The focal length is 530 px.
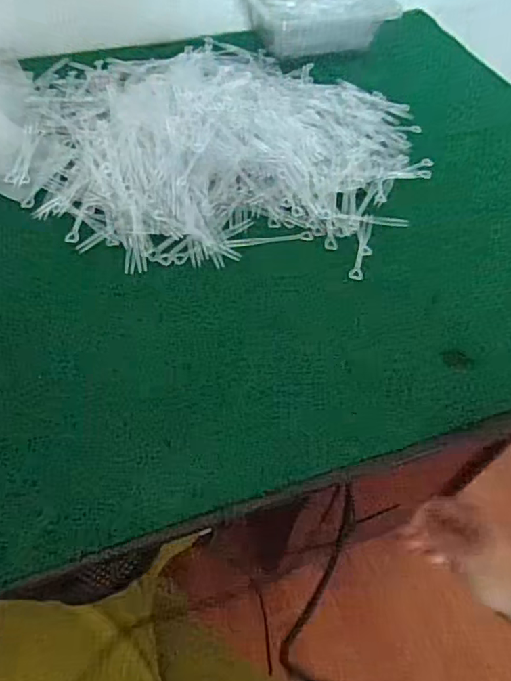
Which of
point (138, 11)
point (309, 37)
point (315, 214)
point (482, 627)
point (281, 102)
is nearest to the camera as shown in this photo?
point (482, 627)

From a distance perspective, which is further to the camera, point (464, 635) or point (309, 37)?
point (309, 37)

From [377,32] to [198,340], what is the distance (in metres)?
0.48

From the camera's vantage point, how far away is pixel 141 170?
0.49m

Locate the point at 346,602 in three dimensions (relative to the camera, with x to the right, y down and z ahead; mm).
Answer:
(81, 233, 473)

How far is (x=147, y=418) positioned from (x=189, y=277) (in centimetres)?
12.7

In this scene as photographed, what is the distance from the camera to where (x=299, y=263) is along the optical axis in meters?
0.47

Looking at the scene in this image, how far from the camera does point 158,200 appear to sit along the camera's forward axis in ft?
1.56

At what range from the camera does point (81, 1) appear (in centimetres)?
77.1

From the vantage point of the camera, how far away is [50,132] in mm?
542

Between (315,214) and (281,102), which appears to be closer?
(315,214)

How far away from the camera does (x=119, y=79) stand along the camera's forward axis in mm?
590

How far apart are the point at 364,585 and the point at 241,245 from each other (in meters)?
0.32

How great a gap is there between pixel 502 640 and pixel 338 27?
0.65 m

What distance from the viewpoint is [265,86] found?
0.58m

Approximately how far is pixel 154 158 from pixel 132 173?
2.5 centimetres

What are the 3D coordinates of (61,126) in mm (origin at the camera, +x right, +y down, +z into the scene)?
(-204, -225, 547)

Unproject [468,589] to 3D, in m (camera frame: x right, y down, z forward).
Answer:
(0.172, 0.201, 0.429)

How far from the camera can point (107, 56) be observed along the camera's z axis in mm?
638

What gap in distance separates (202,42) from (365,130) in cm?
26.1

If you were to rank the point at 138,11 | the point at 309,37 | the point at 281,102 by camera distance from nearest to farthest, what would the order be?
the point at 281,102 < the point at 309,37 < the point at 138,11

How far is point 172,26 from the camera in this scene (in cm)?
86.1

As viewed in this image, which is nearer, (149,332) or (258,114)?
(149,332)
